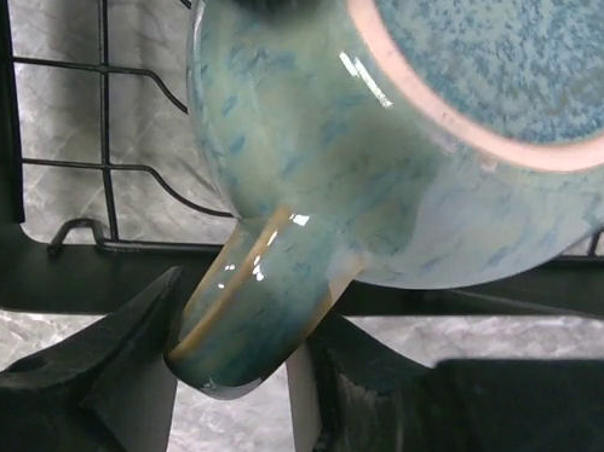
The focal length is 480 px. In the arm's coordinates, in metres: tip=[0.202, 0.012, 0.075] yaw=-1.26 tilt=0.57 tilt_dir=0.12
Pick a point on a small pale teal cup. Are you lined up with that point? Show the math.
Small pale teal cup: at (418, 132)
Where the gripper would land: (232, 279)
Error right in the picture ≈ 0.025 m
Error up in the picture ≈ 0.054 m
Picture right, in the arm's axes = (cos(yaw), sin(yaw)) = (cos(-1.26), sin(-1.26)) = (0.306, -0.952)
Picture up, in the arm's axes = (-sin(yaw), cos(yaw)) = (0.952, 0.306)
Move = error right × picture right + error up × picture up = 0.025 × (0.306, -0.952) + 0.054 × (0.952, 0.306) = (0.059, -0.007) m
Target = tip + move = (0.202, 0.012) + (0.059, -0.007) = (0.261, 0.005) m
Distance to move = √(0.059² + (-0.007)²) = 0.059 m
Lined up (within 0.02 m)? 0.059 ≥ 0.02, so no
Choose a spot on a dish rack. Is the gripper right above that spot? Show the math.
Dish rack: at (23, 274)
Where the gripper would land: (232, 279)
Error right in the picture ≈ -0.067 m
Error up in the picture ≈ 0.000 m
Picture right, in the arm's axes = (cos(yaw), sin(yaw)) = (cos(-1.26), sin(-1.26)) = (0.306, -0.952)
Picture up, in the arm's axes = (-sin(yaw), cos(yaw)) = (0.952, 0.306)
Move = error right × picture right + error up × picture up = -0.067 × (0.306, -0.952) + 0.000 × (0.952, 0.306) = (-0.021, 0.064) m
Target = tip + move = (0.202, 0.012) + (-0.021, 0.064) = (0.181, 0.076) m
Distance to move = √((-0.021)² + 0.064²) = 0.067 m
Lined up (within 0.02 m)? 0.067 ≥ 0.02, so no
